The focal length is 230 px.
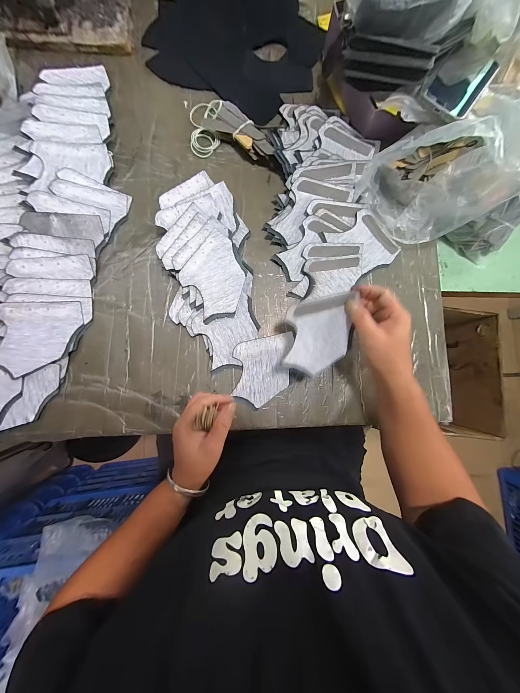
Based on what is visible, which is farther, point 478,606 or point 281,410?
point 281,410

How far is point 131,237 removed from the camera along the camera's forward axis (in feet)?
1.280

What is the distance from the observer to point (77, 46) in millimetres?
412

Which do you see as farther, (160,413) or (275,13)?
(275,13)

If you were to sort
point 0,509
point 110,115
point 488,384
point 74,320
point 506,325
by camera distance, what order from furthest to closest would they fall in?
point 506,325
point 0,509
point 488,384
point 110,115
point 74,320

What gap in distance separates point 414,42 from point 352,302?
1.235ft

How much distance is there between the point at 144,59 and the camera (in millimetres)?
425

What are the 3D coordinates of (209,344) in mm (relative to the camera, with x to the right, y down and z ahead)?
(-83, -3, 376)

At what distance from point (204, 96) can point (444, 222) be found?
480mm

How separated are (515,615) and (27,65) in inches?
37.64

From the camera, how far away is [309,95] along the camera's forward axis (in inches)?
17.27

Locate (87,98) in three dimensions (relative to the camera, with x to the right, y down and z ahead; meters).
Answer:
(-0.295, -0.424, 0.397)

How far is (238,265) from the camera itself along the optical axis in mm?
374

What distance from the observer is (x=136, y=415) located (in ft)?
1.173

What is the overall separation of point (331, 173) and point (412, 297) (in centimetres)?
25.1

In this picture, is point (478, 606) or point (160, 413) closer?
point (478, 606)

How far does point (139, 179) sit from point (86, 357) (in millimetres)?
317

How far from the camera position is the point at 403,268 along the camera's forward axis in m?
0.414

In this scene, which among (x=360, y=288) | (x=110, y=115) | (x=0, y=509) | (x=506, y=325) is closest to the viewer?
(x=360, y=288)

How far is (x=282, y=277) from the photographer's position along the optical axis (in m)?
0.402

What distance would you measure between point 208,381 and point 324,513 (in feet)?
0.760

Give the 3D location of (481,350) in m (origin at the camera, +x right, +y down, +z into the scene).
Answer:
(0.574, 0.009, 0.602)

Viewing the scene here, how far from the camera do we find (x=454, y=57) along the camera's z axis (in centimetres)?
39.7
